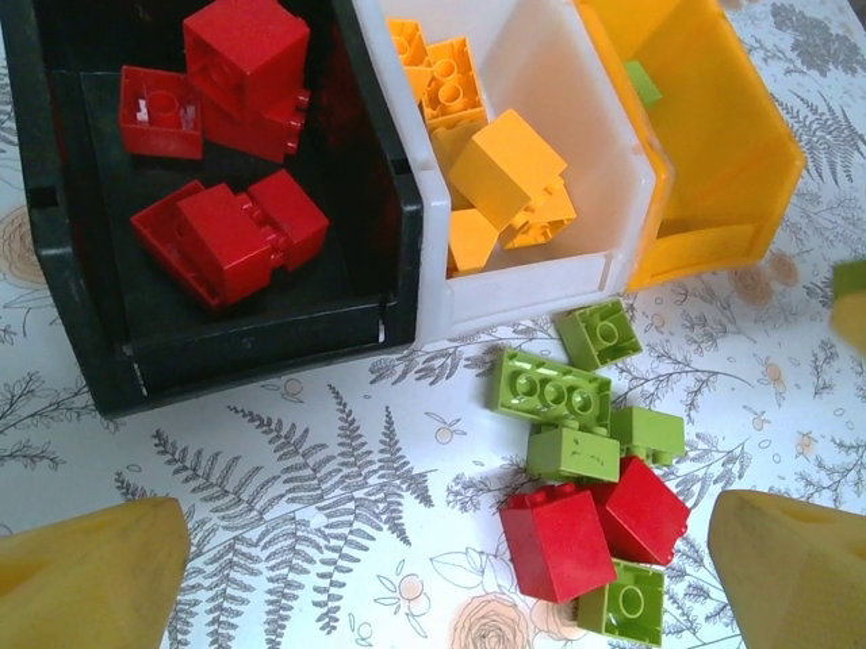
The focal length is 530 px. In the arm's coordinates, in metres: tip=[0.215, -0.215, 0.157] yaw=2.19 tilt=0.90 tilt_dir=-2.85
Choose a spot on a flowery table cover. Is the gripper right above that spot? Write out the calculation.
Flowery table cover: pixel (341, 487)
Where the gripper would land: (318, 530)
Offset right in the picture ≈ 0.009 m
Offset up in the picture ≈ 0.017 m
Picture right, in the arm's axes = (cos(yaw), sin(yaw)) = (cos(2.19), sin(2.19)) = (-0.580, 0.814)
Picture up, in the arm's axes = (-sin(yaw), cos(yaw)) = (-0.814, -0.580)
Move = offset right × picture right + offset up × picture up = 0.009 × (-0.580, 0.814) + 0.017 × (-0.814, -0.580) = (-0.019, -0.003) m
Target = tip + move = (0.215, -0.215) + (-0.019, -0.003) = (0.196, -0.218) m
Distance to move = √((-0.019)² + (-0.003)²) = 0.019 m
Lined up (within 0.02 m)? 0.019 < 0.02, so yes
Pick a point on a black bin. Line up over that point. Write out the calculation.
Black bin: pixel (152, 350)
Where the gripper would land: (318, 530)
Offset right in the picture ≈ -0.067 m
Offset up in the picture ≈ 0.056 m
Picture right, in the arm's axes = (cos(yaw), sin(yaw)) = (cos(2.19), sin(2.19)) = (-0.580, 0.814)
Picture up, in the arm's axes = (-sin(yaw), cos(yaw)) = (-0.814, -0.580)
Move = offset right × picture right + offset up × picture up = -0.067 × (-0.580, 0.814) + 0.056 × (-0.814, -0.580) = (-0.007, -0.087) m
Target = tip + move = (0.215, -0.215) + (-0.007, -0.087) = (0.208, -0.302) m
Distance to move = √((-0.007)² + (-0.087)²) = 0.087 m
Already lined up (within 0.02 m)? 0.087 ≥ 0.02, so no
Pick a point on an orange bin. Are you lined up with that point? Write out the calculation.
Orange bin: pixel (720, 145)
Where the gripper would land: (318, 530)
Offset right in the picture ≈ 0.226 m
Offset up in the picture ≈ 0.224 m
Picture right, in the arm's axes = (cos(yaw), sin(yaw)) = (cos(2.19), sin(2.19)) = (-0.580, 0.814)
Picture up, in the arm's axes = (-sin(yaw), cos(yaw)) = (-0.814, -0.580)
Move = offset right × picture right + offset up × picture up = 0.226 × (-0.580, 0.814) + 0.224 × (-0.814, -0.580) = (-0.313, 0.054) m
Target = tip + move = (0.215, -0.215) + (-0.313, 0.054) = (-0.098, -0.161) m
Distance to move = √((-0.313)² + 0.054²) = 0.318 m
Lined up (within 0.02 m)? 0.318 ≥ 0.02, so no
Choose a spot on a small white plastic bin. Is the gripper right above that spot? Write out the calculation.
Small white plastic bin: pixel (539, 66)
Where the gripper would land: (318, 530)
Offset right in the picture ≈ 0.092 m
Offset up in the picture ≈ 0.233 m
Picture right, in the arm's axes = (cos(yaw), sin(yaw)) = (cos(2.19), sin(2.19)) = (-0.580, 0.814)
Picture up, in the arm's axes = (-sin(yaw), cos(yaw)) = (-0.814, -0.580)
Move = offset right × picture right + offset up × picture up = 0.092 × (-0.580, 0.814) + 0.233 × (-0.814, -0.580) = (-0.243, -0.060) m
Target = tip + move = (0.215, -0.215) + (-0.243, -0.060) = (-0.028, -0.275) m
Distance to move = √((-0.243)² + (-0.060)²) = 0.250 m
Lined up (within 0.02 m)? 0.250 ≥ 0.02, so no
